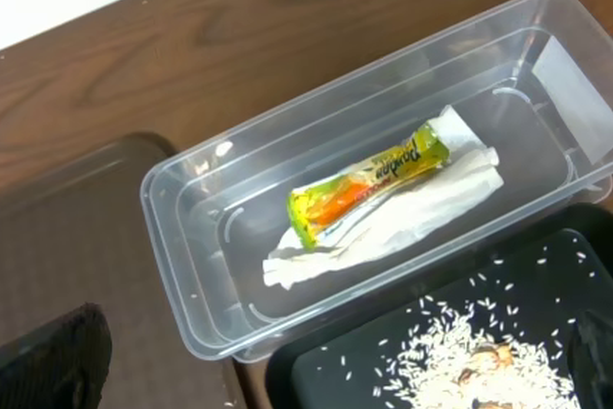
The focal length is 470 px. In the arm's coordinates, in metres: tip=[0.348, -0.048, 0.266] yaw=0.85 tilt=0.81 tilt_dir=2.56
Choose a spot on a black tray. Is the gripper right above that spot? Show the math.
Black tray: at (603, 281)
Going straight down, the gripper lands at: (387, 357)
Error right in the image ≈ 0.161 m
Error up in the image ≈ 0.053 m
Image right, in the arm's axes = (cos(yaw), sin(yaw)) = (cos(0.85), sin(0.85)) = (0.660, 0.751)
Image up, in the arm's axes = (-sin(yaw), cos(yaw)) = (-0.751, 0.660)
Move = error right × image right + error up × image up = 0.161 × (0.660, 0.751) + 0.053 × (-0.751, 0.660) = (0.066, 0.156) m
Goal = tip + move = (0.348, -0.048) + (0.066, 0.156) = (0.414, 0.108) m
Length of the move = √(0.066² + 0.156²) = 0.169 m
Lined up (within 0.02 m)? 0.169 ≥ 0.02, so no
